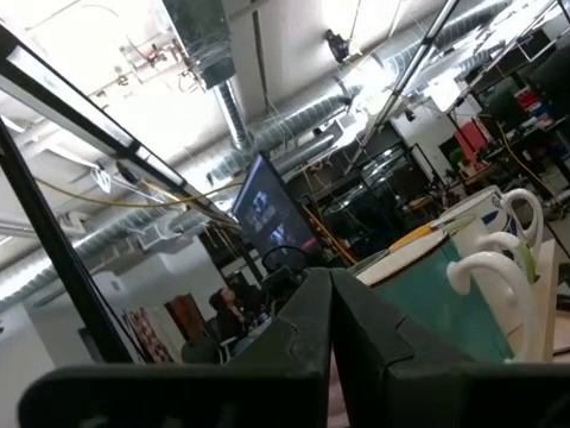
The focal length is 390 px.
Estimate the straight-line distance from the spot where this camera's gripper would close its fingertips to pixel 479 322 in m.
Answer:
0.192

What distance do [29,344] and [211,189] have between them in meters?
2.499

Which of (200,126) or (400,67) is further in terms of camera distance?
(400,67)

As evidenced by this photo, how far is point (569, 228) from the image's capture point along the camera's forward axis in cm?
333.1

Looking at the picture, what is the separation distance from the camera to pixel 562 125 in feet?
12.476

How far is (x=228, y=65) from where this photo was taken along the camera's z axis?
9.930ft

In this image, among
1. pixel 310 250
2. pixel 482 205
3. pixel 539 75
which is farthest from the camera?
pixel 539 75

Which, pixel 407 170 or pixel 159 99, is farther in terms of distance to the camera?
pixel 407 170

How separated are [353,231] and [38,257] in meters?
3.549

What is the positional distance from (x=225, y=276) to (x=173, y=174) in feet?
6.168

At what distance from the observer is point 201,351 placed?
3.429 metres

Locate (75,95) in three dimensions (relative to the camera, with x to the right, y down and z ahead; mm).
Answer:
(-995, -561, 1847)

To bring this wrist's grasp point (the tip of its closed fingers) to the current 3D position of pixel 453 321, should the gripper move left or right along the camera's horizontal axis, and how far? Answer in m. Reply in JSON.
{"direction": "right", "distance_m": 0.096}

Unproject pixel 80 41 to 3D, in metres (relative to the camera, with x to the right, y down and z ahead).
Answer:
(-1.220, -1.030, 2.314)

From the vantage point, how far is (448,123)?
16.324ft

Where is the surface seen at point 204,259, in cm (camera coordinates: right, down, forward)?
(-100.1, 57.4, 484.6)

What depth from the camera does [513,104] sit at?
4.109 m

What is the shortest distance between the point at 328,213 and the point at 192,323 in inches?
84.66

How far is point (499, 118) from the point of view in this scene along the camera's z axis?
419.3 cm

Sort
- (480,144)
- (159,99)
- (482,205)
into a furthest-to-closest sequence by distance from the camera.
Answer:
(480,144) > (159,99) > (482,205)

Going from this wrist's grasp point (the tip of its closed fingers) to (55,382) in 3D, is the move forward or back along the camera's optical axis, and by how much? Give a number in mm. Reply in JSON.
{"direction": "back", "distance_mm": 74}

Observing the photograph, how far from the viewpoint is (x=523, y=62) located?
14.070 feet

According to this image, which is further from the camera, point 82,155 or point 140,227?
point 140,227

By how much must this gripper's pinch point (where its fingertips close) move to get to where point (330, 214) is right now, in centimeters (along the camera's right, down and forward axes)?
(58.4, -1.0, 490.1)

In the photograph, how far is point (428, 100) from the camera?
507.9 cm

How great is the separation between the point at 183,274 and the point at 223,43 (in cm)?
294.7

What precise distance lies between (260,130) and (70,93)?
286.8 cm
